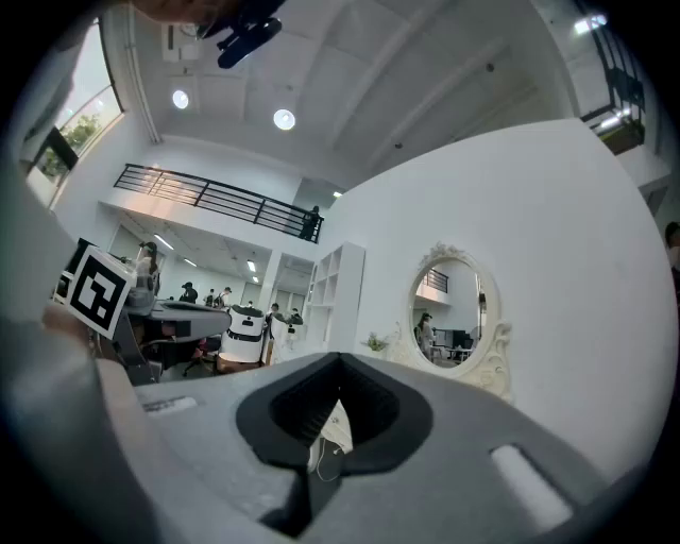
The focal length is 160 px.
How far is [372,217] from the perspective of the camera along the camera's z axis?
5.710 feet

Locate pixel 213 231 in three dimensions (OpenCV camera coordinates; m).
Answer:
(-2.790, -0.905, 2.867)

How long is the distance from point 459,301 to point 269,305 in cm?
309.3

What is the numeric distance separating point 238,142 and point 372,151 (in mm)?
3896

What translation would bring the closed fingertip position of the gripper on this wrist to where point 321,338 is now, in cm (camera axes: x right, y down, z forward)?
(-24.8, 76.0, 178.7)

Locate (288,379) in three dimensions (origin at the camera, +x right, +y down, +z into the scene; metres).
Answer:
(-0.026, 0.052, 0.067)

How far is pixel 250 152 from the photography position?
3.542 meters

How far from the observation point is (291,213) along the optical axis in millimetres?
3900

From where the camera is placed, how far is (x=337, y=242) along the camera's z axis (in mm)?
2538

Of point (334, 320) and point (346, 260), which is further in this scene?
point (346, 260)

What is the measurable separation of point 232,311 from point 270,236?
1.899 meters

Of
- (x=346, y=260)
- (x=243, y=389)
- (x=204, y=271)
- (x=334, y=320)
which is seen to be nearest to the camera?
(x=243, y=389)

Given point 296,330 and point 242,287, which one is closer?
point 296,330

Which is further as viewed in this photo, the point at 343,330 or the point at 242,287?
the point at 242,287

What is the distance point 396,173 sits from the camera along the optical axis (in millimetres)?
1521

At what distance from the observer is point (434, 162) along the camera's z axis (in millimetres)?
1044

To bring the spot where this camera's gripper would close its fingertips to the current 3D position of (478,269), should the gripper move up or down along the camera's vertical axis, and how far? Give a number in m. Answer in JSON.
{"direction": "up", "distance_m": 0.069}

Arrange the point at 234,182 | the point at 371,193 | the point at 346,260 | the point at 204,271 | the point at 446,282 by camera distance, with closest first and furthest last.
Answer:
the point at 446,282
the point at 346,260
the point at 371,193
the point at 234,182
the point at 204,271

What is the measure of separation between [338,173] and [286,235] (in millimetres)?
2711

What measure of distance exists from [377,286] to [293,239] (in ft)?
9.096

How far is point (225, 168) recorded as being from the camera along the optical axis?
11.170 feet

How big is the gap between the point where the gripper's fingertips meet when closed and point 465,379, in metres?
0.783

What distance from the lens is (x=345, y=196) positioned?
2987 mm

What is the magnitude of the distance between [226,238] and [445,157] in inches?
154.83

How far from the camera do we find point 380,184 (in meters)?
1.789

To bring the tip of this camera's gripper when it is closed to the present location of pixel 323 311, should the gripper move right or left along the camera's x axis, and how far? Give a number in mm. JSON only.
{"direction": "left", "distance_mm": 226}

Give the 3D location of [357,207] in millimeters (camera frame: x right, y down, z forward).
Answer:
(226, -949, 2230)
